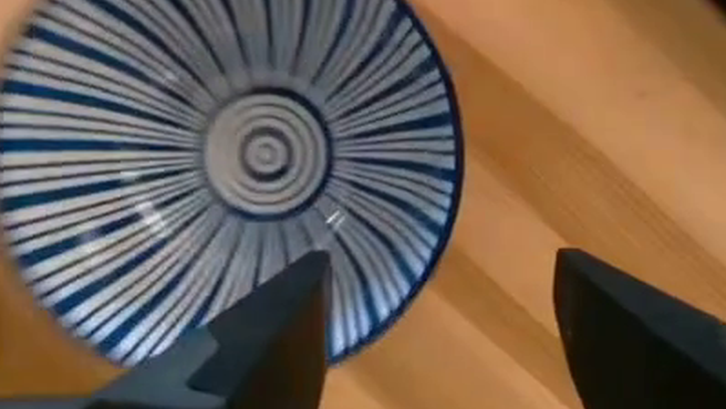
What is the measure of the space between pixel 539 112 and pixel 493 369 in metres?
0.097

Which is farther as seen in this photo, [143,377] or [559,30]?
[559,30]

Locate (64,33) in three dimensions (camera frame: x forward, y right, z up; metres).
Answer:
(0.158, -0.079, 0.045)

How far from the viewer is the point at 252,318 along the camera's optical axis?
0.077 metres

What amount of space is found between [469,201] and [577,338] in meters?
0.121

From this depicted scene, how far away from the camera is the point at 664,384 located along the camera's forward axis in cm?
7.0

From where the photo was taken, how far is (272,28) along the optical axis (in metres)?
0.173

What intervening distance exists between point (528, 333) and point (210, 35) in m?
0.151

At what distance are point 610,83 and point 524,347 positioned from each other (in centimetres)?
10.2

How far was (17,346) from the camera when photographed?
21.5 centimetres

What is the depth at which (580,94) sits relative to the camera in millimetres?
209

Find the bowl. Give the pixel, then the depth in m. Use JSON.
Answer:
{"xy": [228, 143], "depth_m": 0.194}

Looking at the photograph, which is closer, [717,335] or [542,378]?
[717,335]

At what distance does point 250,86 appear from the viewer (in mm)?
188

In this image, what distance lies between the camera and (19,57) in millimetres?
156

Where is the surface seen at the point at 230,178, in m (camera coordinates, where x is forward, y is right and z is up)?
(0.195, -0.043, 0.009)

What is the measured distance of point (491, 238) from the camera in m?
0.215

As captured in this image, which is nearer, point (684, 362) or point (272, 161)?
point (684, 362)
